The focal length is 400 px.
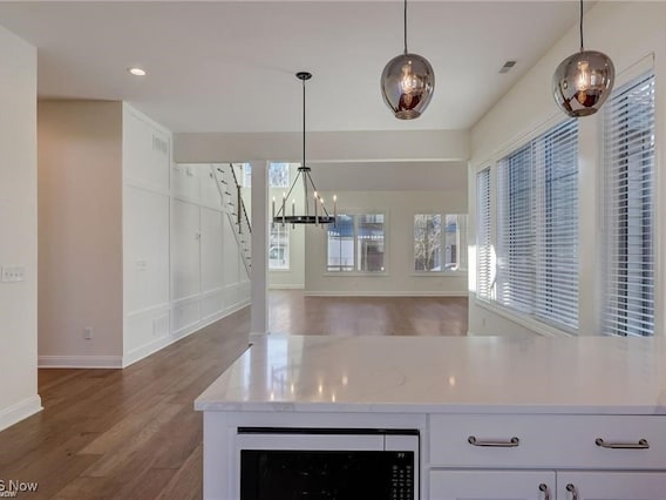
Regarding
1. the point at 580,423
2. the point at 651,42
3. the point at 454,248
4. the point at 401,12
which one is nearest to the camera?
the point at 580,423

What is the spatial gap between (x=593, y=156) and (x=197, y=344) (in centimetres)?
512

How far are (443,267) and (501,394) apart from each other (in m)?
10.8

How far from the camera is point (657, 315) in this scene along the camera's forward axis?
2049 mm

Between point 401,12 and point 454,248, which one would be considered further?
point 454,248

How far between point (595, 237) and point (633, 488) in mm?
1988

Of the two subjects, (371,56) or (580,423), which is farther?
(371,56)

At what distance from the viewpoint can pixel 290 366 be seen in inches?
57.8

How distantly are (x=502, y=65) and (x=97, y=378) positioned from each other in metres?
4.96

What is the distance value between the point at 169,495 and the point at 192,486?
124 mm

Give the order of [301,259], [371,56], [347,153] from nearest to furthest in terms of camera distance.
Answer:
[371,56], [347,153], [301,259]

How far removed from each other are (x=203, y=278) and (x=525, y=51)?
5.69m

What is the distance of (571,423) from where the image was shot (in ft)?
3.57

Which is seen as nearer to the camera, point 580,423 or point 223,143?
point 580,423

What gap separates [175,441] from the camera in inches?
111

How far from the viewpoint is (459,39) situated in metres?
3.07

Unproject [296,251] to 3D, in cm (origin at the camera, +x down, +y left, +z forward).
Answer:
(6, 125, 1381)

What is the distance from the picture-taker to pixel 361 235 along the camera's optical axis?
38.6 feet

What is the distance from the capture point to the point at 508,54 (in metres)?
3.33

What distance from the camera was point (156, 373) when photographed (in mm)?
4365

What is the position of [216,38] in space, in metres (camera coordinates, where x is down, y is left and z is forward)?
(-1.62, 0.89, 3.13)

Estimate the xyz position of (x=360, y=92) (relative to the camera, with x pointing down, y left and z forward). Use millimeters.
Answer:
(-1643, -291, 4187)

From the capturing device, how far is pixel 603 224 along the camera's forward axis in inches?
103
